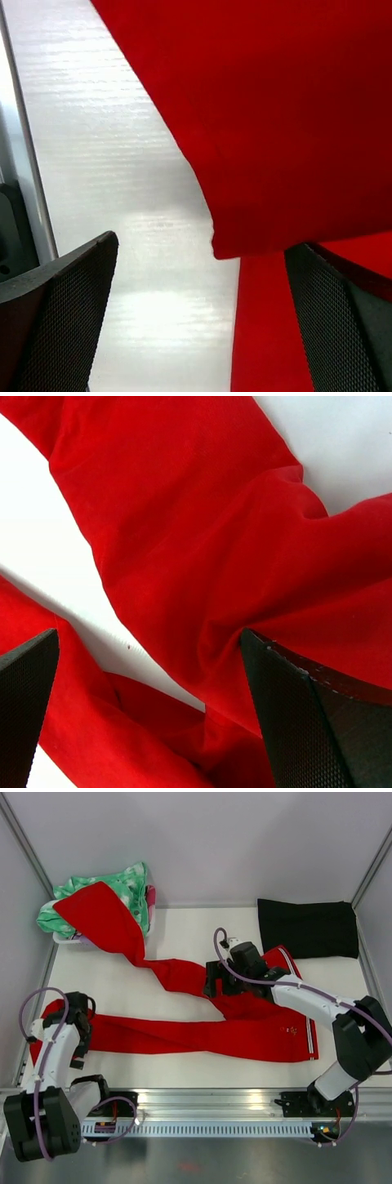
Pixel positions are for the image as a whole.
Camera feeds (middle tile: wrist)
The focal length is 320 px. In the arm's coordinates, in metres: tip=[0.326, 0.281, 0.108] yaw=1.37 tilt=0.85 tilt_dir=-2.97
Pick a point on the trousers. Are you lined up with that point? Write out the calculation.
Trousers: pixel (202, 543)
Spot straight below the gripper: (184, 617)
Offset right in the image ≈ 0.009 m
Offset up in the image ≈ 0.047 m
Image right, in the arm's axes = (cos(yaw), sin(yaw)) = (cos(1.37), sin(1.37)) = (0.199, 0.980)
Image up, in the arm's axes = (-sin(yaw), cos(yaw)) = (-0.980, 0.199)
Move = offset right × image right + offset up × image up = 0.009 × (0.199, 0.980) + 0.047 × (-0.980, 0.199) = (-0.044, 0.018) m
Goal = tip + move = (0.326, 0.281) + (-0.044, 0.018) = (0.282, 0.299) m
Length of the move = √((-0.044)² + 0.018²) = 0.048 m
Lined up (within 0.02 m)? 0.048 ≥ 0.02, so no
